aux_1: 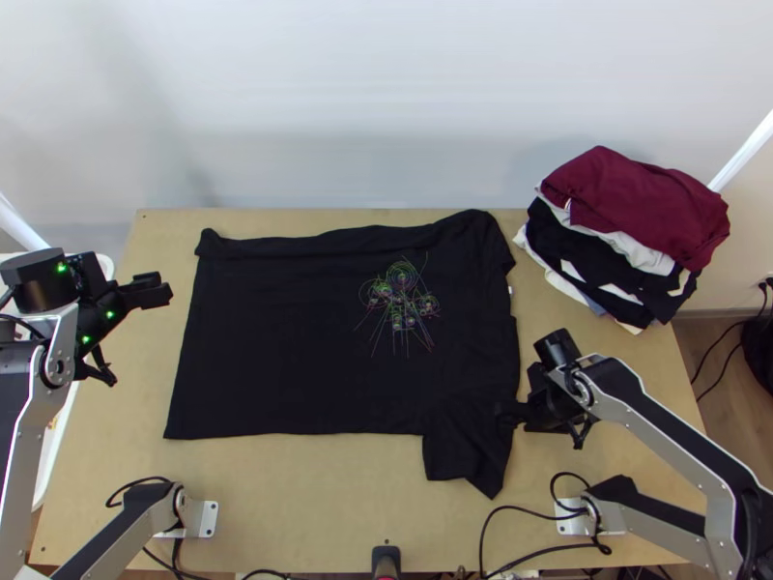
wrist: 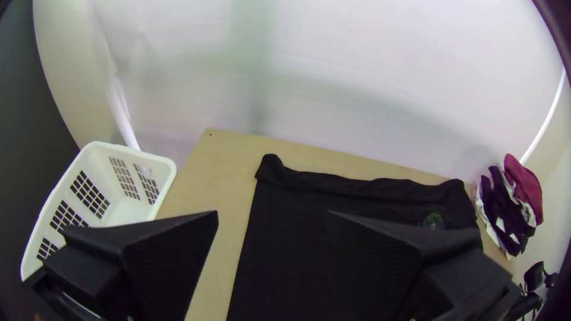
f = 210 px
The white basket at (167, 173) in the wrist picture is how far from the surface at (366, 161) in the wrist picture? 0.535 m
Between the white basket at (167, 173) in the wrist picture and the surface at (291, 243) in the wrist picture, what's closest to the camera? the surface at (291, 243) in the wrist picture
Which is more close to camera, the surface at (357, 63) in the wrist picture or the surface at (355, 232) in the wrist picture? the surface at (355, 232) in the wrist picture
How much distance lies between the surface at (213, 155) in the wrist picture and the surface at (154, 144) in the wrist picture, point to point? 0.399 m
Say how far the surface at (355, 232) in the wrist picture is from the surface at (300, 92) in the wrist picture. 0.506 m
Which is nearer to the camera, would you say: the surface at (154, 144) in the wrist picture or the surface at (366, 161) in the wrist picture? the surface at (366, 161) in the wrist picture
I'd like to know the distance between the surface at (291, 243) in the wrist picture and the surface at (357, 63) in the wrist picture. 0.440 m
